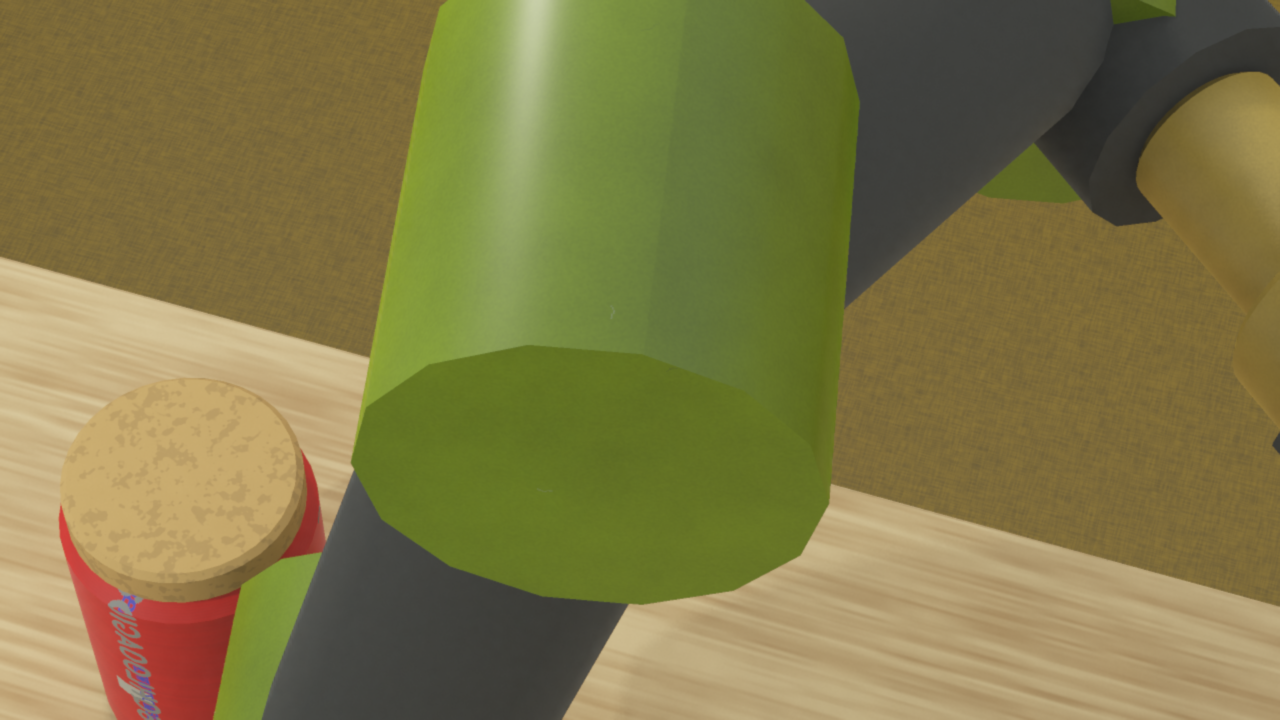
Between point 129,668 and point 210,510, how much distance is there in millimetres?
67

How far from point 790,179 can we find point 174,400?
1.165 feet

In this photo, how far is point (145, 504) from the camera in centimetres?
85.4

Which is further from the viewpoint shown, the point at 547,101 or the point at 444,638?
the point at 444,638

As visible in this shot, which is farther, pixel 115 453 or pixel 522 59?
pixel 115 453

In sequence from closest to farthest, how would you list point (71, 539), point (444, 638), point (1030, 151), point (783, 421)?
point (783, 421)
point (444, 638)
point (1030, 151)
point (71, 539)

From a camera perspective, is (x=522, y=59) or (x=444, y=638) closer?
(x=522, y=59)

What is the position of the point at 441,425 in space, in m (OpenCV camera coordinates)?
(-0.037, 0.012, 0.550)

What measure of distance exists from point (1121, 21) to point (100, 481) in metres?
0.324

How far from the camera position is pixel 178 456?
2.834 ft

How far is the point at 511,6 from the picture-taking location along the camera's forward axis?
579mm

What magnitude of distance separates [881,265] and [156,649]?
0.320 meters

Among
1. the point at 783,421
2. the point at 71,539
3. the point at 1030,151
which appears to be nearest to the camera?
the point at 783,421

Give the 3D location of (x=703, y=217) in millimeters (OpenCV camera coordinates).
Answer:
(12, -26, 546)

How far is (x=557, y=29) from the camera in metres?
0.569

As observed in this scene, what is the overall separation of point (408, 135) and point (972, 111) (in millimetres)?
1562

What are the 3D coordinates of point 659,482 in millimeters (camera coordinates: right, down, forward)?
(4, 23, 559)

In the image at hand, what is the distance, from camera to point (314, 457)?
3.295 feet

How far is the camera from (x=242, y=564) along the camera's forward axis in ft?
2.774

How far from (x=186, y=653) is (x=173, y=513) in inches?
1.80

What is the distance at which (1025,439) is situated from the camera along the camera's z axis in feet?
6.734

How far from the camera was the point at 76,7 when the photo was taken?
2.269 metres

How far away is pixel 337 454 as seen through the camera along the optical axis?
1.005 metres
